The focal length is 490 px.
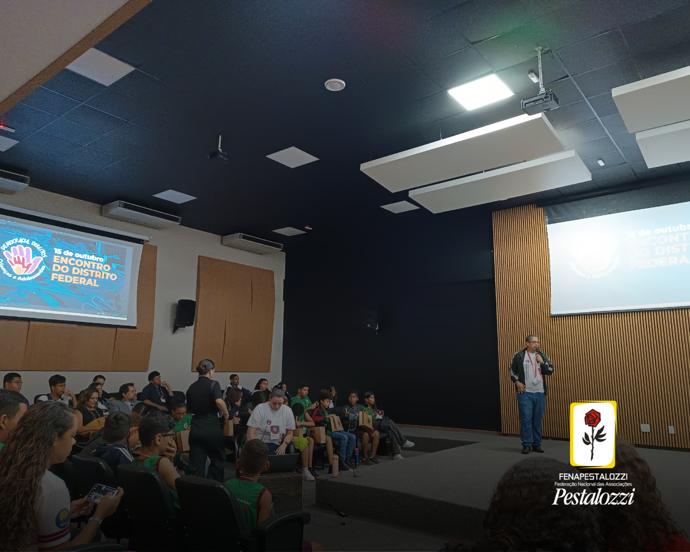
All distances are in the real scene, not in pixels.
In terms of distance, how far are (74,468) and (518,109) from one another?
4.89 metres

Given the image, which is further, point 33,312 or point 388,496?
point 33,312

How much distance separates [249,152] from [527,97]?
3212 mm

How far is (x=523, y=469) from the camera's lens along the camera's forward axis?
3.82 ft

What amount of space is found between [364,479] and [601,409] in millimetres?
2420

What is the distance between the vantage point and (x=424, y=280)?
30.6 feet

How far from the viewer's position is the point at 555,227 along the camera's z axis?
7547mm

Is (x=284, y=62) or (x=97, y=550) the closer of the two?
(x=97, y=550)

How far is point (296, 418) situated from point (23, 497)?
4.98 metres

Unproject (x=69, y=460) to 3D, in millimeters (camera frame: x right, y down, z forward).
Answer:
(-1683, 1128, 3012)

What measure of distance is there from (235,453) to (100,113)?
408 centimetres

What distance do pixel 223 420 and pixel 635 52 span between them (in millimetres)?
5969

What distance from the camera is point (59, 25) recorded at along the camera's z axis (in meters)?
2.17

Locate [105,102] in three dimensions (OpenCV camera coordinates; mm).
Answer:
(-2419, -1749, 4973)

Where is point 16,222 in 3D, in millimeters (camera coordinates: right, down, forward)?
(-4568, -750, 6863)

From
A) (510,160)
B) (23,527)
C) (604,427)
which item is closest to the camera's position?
(23,527)

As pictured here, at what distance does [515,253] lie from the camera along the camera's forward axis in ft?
26.1

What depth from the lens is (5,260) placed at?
6734 millimetres

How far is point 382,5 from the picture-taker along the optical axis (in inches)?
145

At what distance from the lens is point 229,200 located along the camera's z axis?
7.75 metres

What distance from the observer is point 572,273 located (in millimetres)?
7297

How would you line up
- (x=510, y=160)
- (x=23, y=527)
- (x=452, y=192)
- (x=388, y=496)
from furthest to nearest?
(x=452, y=192) > (x=510, y=160) > (x=388, y=496) > (x=23, y=527)

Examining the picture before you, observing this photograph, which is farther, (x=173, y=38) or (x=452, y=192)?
(x=452, y=192)
